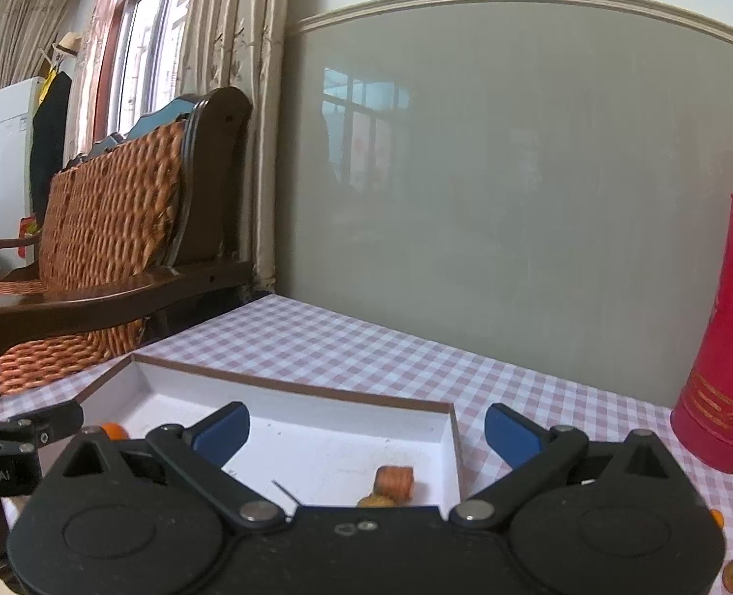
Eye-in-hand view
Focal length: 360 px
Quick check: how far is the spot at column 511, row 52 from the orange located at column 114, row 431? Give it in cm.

Approx. 63.3 centimeters.

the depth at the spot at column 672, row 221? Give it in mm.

Approx. 339 millimeters.

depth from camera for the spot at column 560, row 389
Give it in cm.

Approx. 40.6 centimeters.

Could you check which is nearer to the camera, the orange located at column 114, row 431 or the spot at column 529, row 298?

The orange located at column 114, row 431.

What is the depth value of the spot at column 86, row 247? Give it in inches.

Approx. 31.8 inches.

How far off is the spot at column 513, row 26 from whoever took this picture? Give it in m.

Approx. 0.387 meters.

